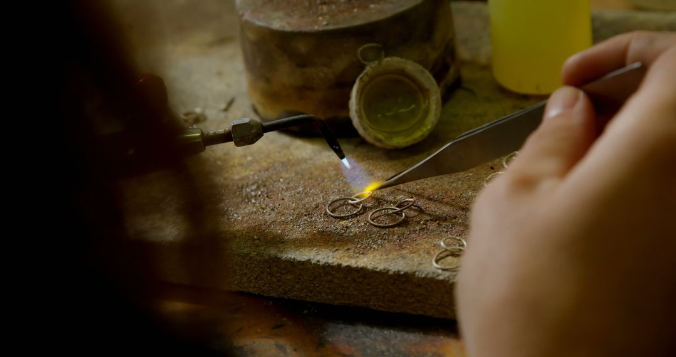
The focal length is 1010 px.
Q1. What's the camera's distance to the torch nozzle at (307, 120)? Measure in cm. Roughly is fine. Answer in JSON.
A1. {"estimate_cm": 43}

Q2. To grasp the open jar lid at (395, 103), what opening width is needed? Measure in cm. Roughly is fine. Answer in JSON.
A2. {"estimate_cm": 4}

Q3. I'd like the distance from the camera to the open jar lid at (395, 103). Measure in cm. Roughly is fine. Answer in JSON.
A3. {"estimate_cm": 47}

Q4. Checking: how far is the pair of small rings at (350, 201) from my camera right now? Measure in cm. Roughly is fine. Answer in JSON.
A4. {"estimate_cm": 42}

